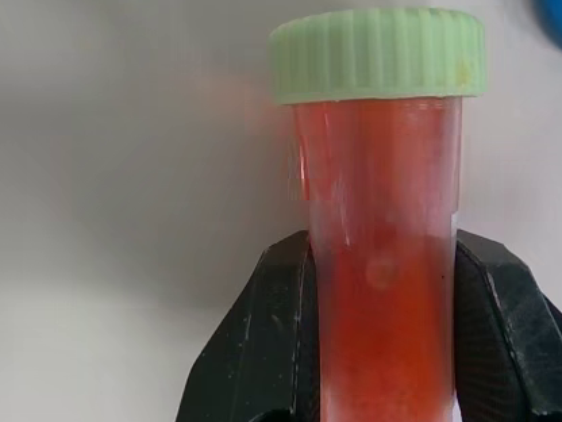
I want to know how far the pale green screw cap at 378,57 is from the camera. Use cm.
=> The pale green screw cap at 378,57 sits 7.2cm from the camera.
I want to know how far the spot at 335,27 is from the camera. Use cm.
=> The spot at 335,27 sits 7.3cm from the camera.
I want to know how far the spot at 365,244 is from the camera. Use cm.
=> The spot at 365,244 sits 8.0cm from the camera.
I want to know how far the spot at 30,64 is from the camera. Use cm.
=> The spot at 30,64 sits 10.3cm from the camera.
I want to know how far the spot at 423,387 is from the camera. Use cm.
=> The spot at 423,387 sits 8.4cm from the camera.
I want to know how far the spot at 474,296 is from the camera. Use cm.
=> The spot at 474,296 sits 7.6cm from the camera.
